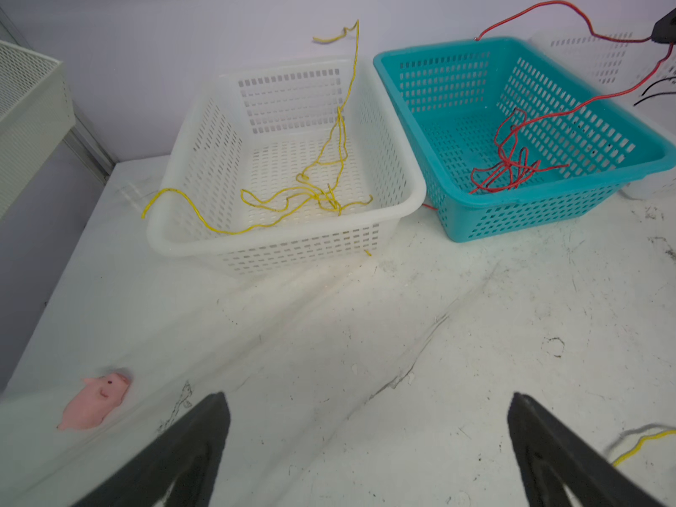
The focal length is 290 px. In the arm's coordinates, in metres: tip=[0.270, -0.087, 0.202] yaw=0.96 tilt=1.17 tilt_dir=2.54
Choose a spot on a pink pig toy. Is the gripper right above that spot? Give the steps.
Pink pig toy: pixel (97, 402)
Spot straight below the gripper: (375, 472)
Offset right in the image ≈ -0.246 m
Offset up in the image ≈ 0.050 m
Image right, in the arm's axes = (cos(yaw), sin(yaw)) = (cos(0.96), sin(0.96)) = (0.574, 0.819)
Image up, in the arm's axes = (-sin(yaw), cos(yaw)) = (-0.819, 0.574)
Move = offset right · image right + offset up · image up = -0.246 · (0.574, 0.819) + 0.050 · (-0.819, 0.574) = (-0.182, -0.173) m
Goal = tip + move = (0.270, -0.087) + (-0.182, -0.173) = (0.088, -0.260) m
Length of the move = √((-0.182)² + (-0.173)²) = 0.251 m
Lined up (within 0.02 m)? 0.251 ≥ 0.02, so no
